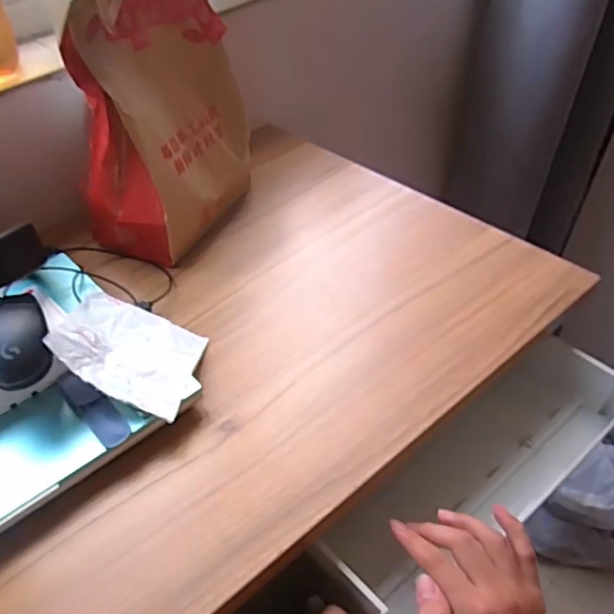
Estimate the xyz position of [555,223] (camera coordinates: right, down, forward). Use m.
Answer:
(0.515, -0.168, 1.328)

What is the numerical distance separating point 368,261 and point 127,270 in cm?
25.8

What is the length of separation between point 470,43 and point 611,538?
0.929m

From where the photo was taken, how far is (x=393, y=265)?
619mm

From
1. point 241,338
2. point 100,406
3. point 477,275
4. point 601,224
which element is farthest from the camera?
point 601,224

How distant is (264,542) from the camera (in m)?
0.393

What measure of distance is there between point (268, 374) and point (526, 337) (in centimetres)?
23.2

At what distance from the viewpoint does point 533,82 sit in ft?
3.327

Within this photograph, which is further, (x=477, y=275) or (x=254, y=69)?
(x=254, y=69)

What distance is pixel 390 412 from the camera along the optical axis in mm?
480

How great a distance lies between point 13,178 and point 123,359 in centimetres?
28.7

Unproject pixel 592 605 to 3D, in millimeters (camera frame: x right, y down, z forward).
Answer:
(525, 559, 1102)

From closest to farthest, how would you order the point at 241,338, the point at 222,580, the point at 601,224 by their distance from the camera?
1. the point at 222,580
2. the point at 241,338
3. the point at 601,224

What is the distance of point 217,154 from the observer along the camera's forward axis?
2.127 ft

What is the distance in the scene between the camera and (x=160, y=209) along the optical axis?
56.9cm

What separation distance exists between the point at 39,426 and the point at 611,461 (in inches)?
39.84

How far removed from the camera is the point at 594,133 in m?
1.226

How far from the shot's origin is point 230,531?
0.400 m

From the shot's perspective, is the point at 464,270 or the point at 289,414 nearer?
the point at 289,414

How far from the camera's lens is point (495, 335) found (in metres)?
0.541

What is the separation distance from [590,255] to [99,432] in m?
1.183

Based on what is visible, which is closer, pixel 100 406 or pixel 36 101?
pixel 100 406

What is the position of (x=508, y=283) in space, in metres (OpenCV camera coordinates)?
(0.190, -0.019, 0.594)
